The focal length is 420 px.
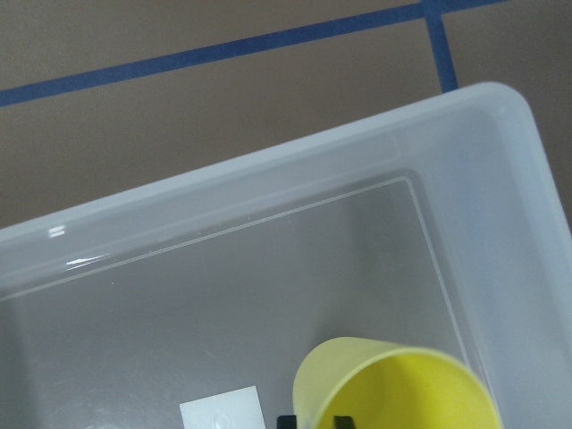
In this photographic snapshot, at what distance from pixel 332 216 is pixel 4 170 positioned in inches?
7.87

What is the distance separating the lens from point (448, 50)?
0.250 metres

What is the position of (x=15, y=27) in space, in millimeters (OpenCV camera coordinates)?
(-168, -118, 256)

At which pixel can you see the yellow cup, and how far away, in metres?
[401,393], 0.220 metres

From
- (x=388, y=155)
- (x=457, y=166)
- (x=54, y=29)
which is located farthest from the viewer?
(x=54, y=29)

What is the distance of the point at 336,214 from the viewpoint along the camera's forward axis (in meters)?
0.244

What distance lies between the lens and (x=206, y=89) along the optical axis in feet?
0.824

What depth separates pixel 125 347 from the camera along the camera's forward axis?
0.242m

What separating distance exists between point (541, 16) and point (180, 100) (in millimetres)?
224

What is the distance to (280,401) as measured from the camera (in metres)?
0.238

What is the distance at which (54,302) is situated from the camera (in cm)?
24.4

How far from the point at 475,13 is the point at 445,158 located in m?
0.107

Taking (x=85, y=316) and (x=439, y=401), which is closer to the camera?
(x=439, y=401)

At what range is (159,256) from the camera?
0.801 ft

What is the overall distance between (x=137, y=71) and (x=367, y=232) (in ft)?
0.557

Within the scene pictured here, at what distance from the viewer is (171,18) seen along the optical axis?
0.254 metres

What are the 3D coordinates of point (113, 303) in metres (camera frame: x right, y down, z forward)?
(-0.101, 0.051, 0.243)

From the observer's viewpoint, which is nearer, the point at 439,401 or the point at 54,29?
the point at 439,401
